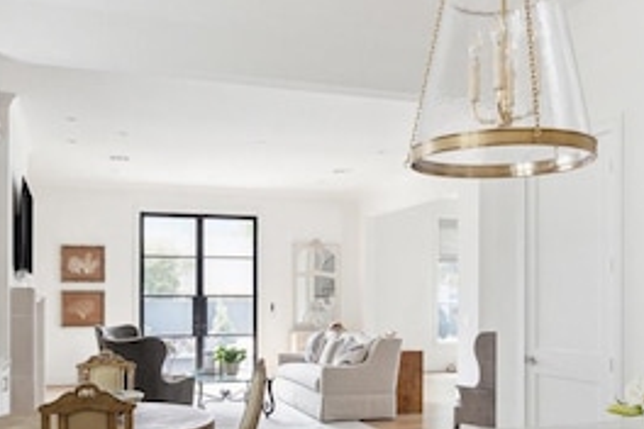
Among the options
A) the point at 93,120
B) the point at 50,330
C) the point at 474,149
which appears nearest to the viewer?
the point at 474,149

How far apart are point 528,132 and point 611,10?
3219mm

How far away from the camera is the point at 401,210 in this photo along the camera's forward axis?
1058cm

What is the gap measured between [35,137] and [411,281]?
234 inches

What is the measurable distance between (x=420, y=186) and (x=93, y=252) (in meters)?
4.74

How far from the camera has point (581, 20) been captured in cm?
460

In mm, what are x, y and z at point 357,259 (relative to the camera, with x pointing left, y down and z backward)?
(-547, 761, -11585)

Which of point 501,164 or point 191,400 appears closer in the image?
point 501,164

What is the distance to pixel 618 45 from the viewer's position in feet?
14.1

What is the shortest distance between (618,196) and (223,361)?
6017 mm

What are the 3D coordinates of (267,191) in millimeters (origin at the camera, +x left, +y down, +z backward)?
(860, -312, -11153)

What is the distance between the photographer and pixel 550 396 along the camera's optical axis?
14.4 ft

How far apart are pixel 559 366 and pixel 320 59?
7.98 feet

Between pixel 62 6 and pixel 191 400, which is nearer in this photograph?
pixel 62 6

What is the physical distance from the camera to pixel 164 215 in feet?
35.5

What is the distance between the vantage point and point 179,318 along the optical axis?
10691 mm

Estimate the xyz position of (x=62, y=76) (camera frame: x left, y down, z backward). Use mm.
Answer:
(2023, -1042, -5688)

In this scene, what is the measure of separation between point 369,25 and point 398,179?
540 centimetres

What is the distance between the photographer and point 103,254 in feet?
34.1

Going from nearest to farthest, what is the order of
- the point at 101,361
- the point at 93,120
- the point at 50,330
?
the point at 101,361 < the point at 93,120 < the point at 50,330

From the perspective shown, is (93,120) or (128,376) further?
(93,120)

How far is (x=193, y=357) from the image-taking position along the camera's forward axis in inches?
418

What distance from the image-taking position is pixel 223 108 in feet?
22.1
